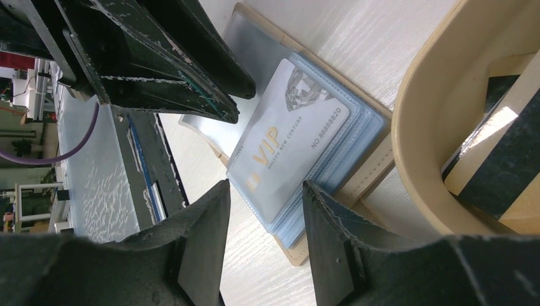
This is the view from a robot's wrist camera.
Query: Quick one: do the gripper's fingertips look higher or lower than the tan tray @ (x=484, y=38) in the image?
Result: lower
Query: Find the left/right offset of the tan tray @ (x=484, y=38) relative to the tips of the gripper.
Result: 7.2 cm to the right
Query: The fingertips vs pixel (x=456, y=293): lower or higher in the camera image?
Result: higher
